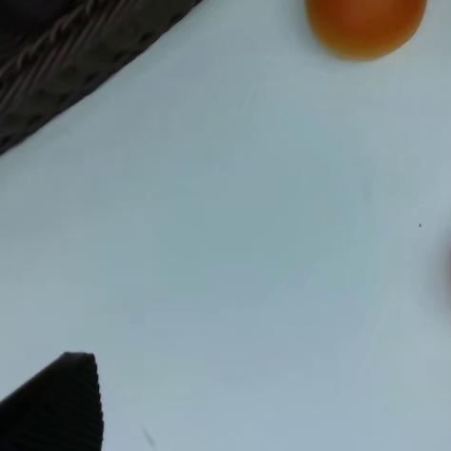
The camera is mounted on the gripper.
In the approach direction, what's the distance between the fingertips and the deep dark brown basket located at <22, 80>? 0.147 metres
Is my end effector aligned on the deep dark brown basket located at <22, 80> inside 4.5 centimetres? no
